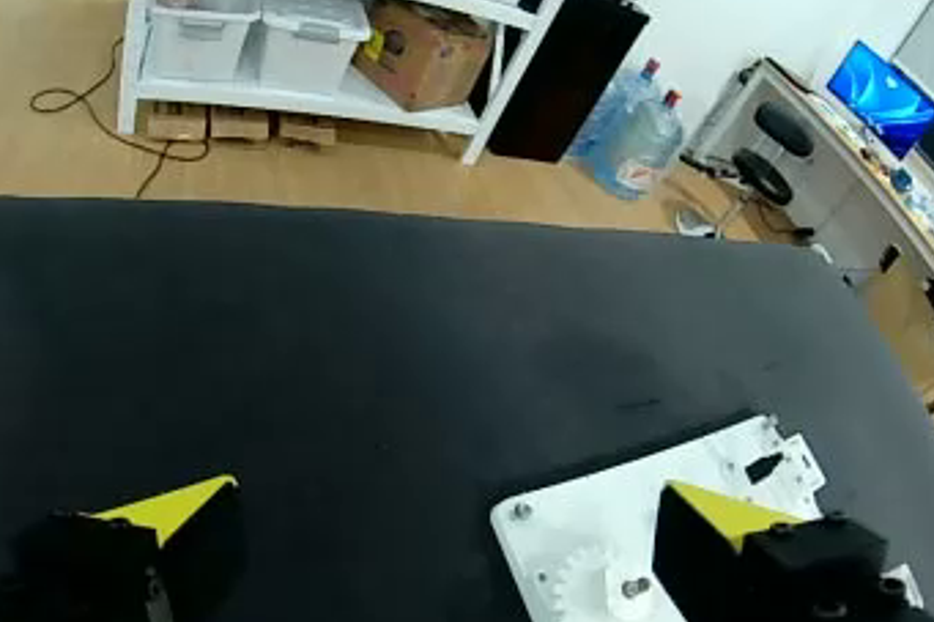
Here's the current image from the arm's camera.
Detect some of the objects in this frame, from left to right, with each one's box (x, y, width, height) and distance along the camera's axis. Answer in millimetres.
- white metal shelf: [140, 52, 339, 85]; 1596 mm
- cardboard box: [145, 101, 63, 39]; 1399 mm
- cardboard box: [211, 104, 60, 38]; 1455 mm
- cardboard box: [277, 112, 60, 33]; 1546 mm
- plastic water bottle: [567, 58, 93, 101]; 2021 mm
- plastic water bottle: [592, 90, 93, 110]; 1987 mm

